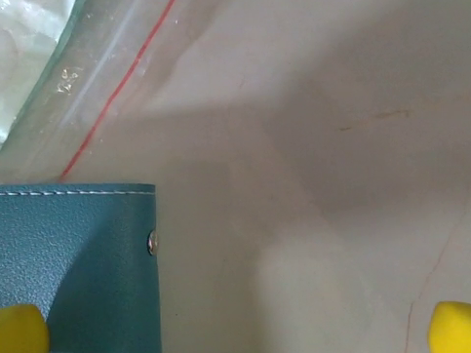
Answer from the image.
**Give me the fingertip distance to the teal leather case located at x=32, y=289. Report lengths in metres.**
0.053

